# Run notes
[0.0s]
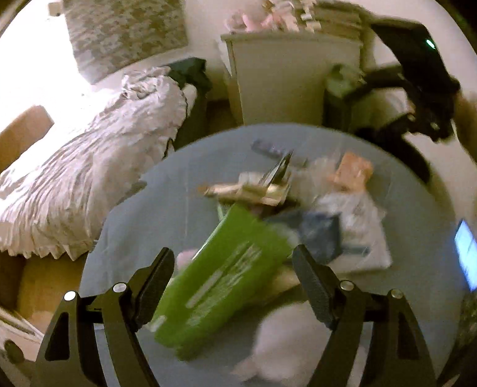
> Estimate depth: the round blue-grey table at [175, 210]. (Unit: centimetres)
About 25.7 cm
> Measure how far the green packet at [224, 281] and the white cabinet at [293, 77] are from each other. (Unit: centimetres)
About 75.2 cm
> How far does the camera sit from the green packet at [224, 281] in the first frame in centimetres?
About 13.5 cm
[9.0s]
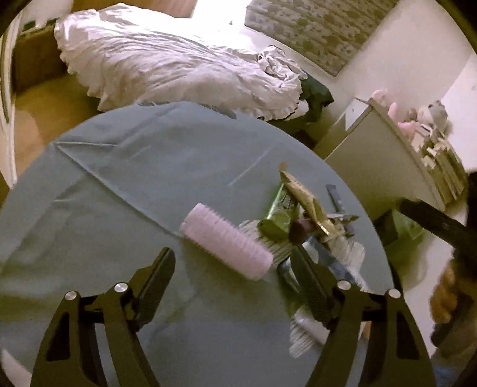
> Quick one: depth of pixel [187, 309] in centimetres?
About 11.3 cm
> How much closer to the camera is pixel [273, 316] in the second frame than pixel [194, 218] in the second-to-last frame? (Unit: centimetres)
10.7 cm
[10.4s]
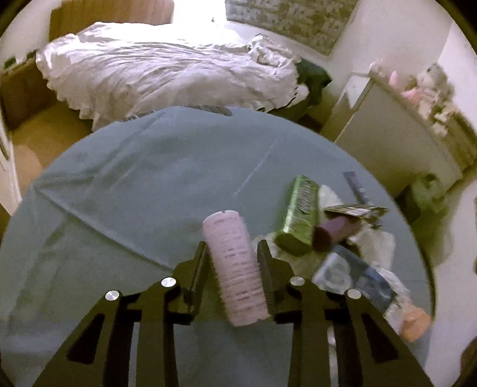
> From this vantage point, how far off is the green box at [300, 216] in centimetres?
About 15.9 cm
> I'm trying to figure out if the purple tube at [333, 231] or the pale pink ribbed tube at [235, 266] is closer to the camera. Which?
The pale pink ribbed tube
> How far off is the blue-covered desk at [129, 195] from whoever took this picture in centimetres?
About 13.7 cm
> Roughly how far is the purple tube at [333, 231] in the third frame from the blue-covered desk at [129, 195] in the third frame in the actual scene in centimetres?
About 17.7 cm
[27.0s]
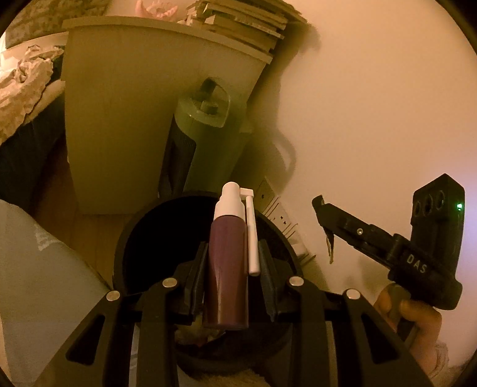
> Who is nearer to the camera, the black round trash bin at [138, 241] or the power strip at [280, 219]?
The black round trash bin
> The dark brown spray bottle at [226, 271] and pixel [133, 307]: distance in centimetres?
About 5.1 cm
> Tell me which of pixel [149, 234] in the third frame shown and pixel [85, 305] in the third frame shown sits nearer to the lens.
Pixel [85, 305] in the third frame shown
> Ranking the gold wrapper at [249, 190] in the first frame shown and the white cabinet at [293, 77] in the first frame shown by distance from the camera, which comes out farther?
The white cabinet
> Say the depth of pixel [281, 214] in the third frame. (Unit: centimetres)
About 18.0 cm
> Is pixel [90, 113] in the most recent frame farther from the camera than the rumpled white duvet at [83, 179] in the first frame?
No
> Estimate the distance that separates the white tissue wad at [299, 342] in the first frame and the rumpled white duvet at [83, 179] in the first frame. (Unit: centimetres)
About 68.8 cm
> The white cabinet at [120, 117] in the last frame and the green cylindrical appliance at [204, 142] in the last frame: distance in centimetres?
About 28.9 cm
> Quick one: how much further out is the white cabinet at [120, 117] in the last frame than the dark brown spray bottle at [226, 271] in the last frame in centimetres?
About 34.0 cm
